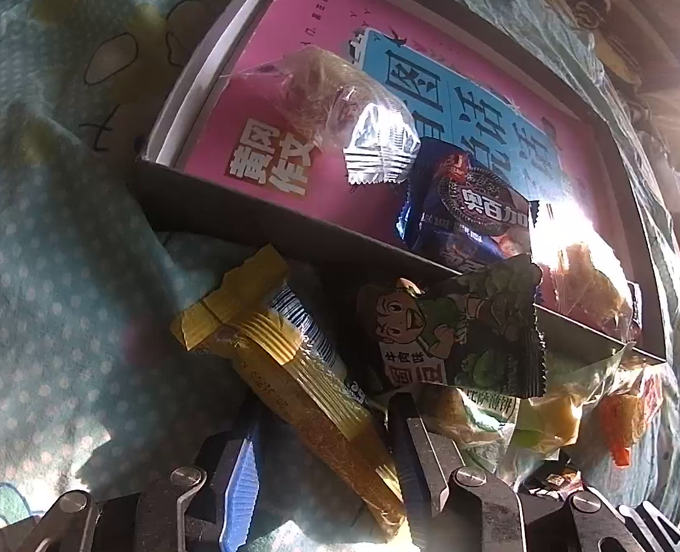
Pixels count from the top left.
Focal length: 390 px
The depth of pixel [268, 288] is 4 inches.
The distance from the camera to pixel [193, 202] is 4 inches.
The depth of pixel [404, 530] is 5 inches.
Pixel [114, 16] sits 5 inches from the camera.
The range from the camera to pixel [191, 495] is 3 inches.
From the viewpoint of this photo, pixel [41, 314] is 3 inches away.
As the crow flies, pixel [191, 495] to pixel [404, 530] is 4 inches.
